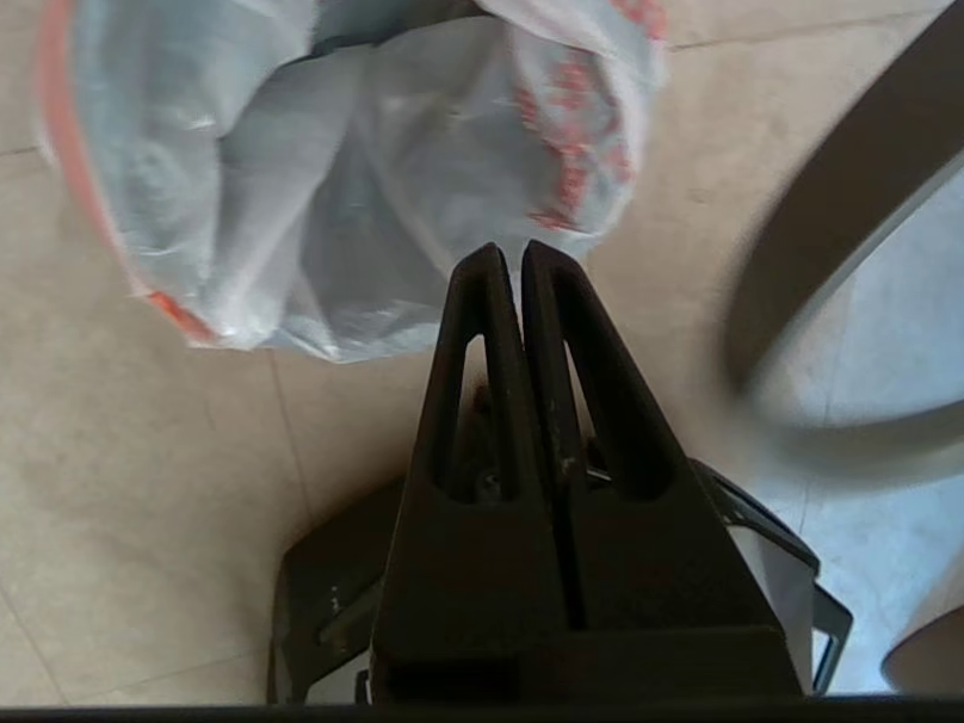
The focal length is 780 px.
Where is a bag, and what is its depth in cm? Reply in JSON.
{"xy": [352, 53], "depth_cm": 49.9}
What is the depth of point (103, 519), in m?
0.744
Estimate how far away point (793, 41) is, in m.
0.691
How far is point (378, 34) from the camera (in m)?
0.518
